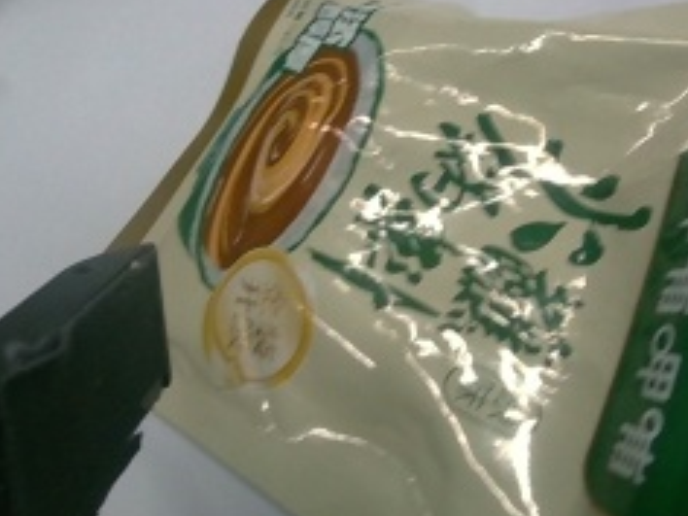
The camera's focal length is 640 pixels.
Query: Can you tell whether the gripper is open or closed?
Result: No, only one dark finger is visible at the left edge, so it's not possible to tell.
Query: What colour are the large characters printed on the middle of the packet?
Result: Dark green
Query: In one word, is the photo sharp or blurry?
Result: Blurry
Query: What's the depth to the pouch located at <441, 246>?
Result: About 12.8 cm.
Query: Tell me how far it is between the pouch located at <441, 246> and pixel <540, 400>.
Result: They're about 3.6 cm apart.
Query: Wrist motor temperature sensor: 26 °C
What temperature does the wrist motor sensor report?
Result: 26 °C
